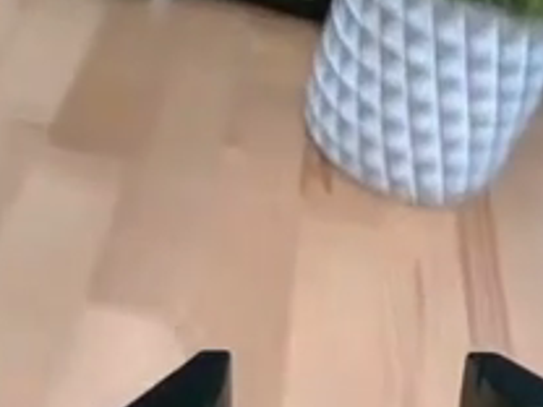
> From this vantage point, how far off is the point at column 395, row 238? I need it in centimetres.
approx. 47.1 centimetres
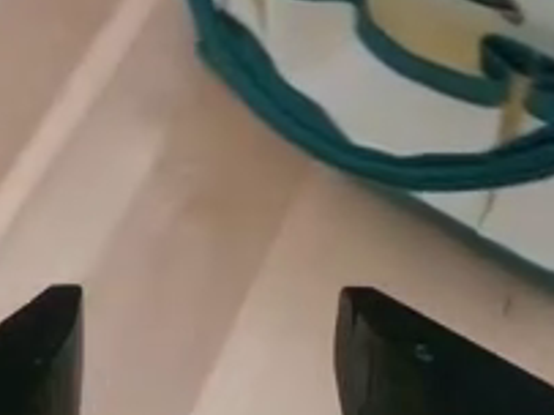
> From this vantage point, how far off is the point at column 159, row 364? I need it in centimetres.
approx. 27.5 centimetres
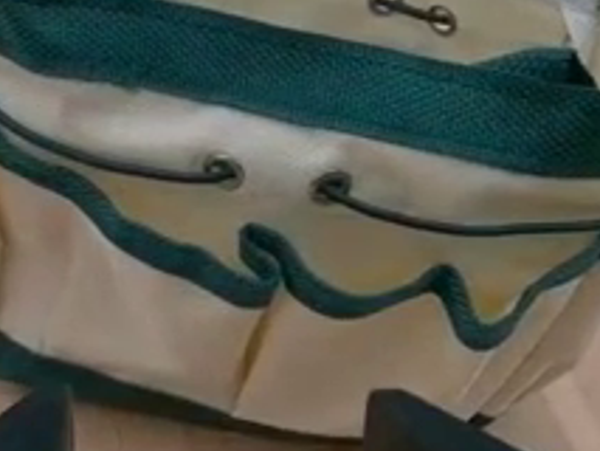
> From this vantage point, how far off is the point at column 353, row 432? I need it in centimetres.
approx. 27.1 centimetres
